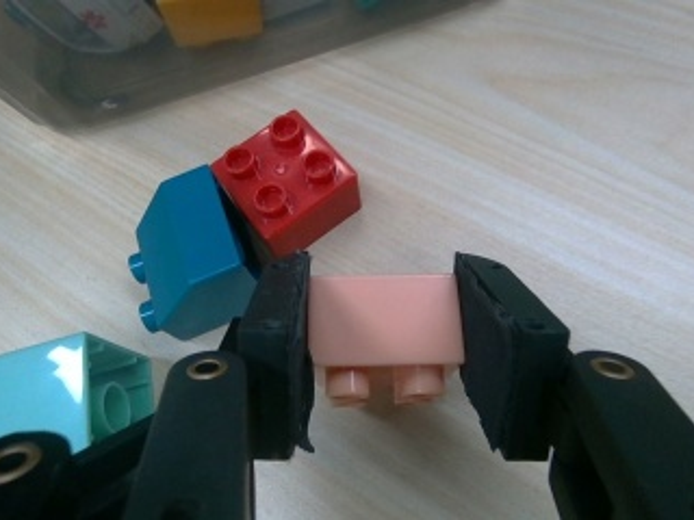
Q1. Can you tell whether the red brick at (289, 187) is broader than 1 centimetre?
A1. yes

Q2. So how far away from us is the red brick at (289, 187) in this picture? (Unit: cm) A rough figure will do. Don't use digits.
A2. thirteen centimetres

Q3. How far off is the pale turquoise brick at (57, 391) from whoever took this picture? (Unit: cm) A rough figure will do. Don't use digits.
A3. ten centimetres

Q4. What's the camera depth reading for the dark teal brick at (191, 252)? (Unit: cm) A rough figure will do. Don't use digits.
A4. eleven centimetres

